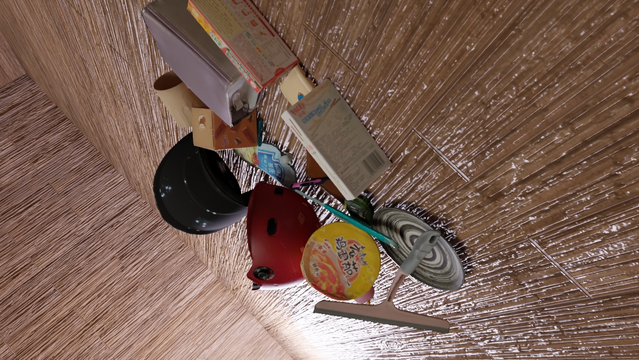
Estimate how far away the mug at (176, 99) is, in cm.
100.3
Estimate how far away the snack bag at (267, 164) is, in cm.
95.7
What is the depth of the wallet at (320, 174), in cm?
79.1
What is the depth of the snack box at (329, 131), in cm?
65.2
